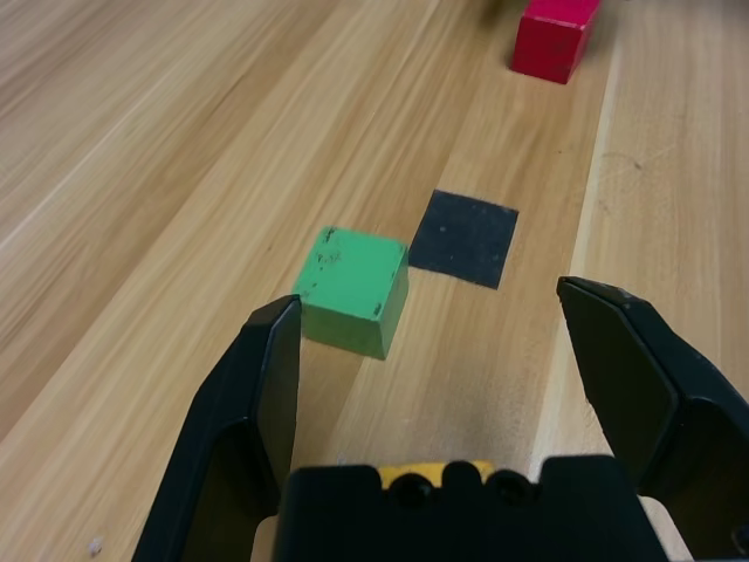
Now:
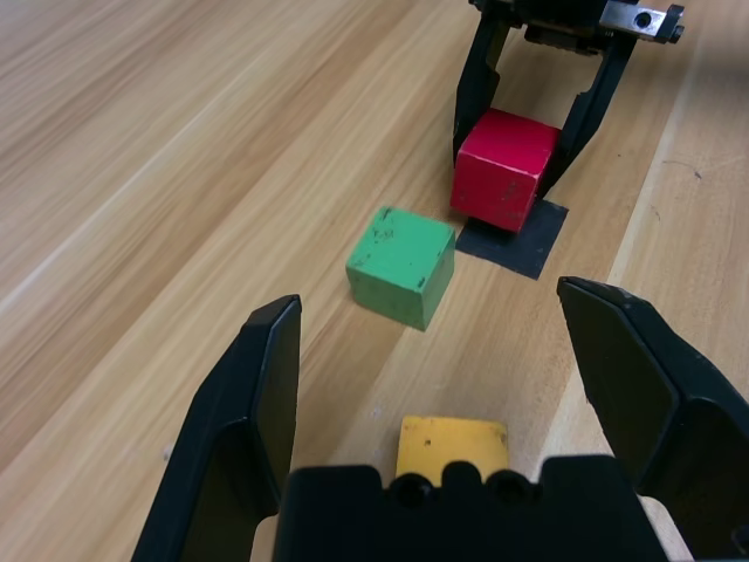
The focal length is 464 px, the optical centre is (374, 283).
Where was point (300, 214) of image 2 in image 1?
[232, 242]
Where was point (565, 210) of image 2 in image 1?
[515, 212]
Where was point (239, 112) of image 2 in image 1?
[152, 134]
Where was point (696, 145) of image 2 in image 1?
[632, 136]
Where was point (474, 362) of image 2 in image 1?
[443, 388]
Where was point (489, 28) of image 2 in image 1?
moved
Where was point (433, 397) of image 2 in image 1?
[403, 433]
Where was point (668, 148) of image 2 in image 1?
[606, 140]
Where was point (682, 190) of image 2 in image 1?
[626, 182]
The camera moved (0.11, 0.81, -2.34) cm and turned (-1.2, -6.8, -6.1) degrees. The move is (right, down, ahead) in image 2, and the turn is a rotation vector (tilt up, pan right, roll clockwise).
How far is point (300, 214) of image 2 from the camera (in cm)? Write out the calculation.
In image 1: (232, 242)
Lens distortion: small
Without the rotation = (232, 242) rotated by (1.2, 6.8, 6.1) degrees = (295, 222)
Disparity in y = 222 - 214 = 8 px, too small to triangulate
Depth by eye ≈ 28.6 cm
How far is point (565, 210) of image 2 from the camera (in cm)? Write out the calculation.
In image 1: (515, 212)
Lens distortion: small
Without the rotation = (515, 212) rotated by (1.2, 6.8, 6.1) degrees = (586, 218)
Disparity in x = 586 - 565 = 21 px
Pixels from centre = 586 - 374 = 212 px
Depth = (focal length × move right - pixels from centre × move ahead) / disparity = (464 × 0.11 - 212 × (-2.34)) / 21 = (51.04 - (-496.08)) / 21 = 547.12 / 21 = 26.1 cm
